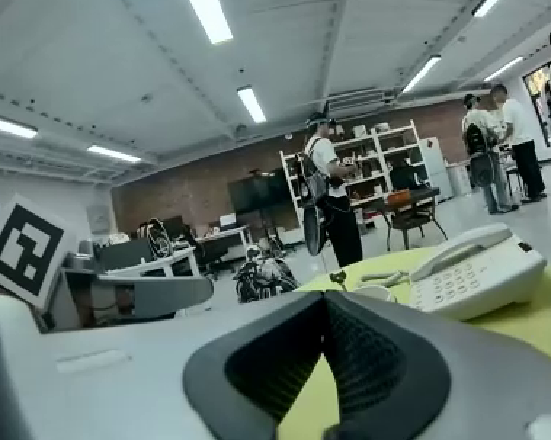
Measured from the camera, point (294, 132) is 410 centimetres away.
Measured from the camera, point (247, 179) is 427 centimetres away.
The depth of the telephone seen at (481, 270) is 22 centimetres.
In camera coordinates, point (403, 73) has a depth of 294 centimetres.
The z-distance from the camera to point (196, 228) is 457 centimetres.
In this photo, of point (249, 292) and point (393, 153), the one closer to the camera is point (249, 292).
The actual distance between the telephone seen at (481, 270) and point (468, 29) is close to 375 centimetres.
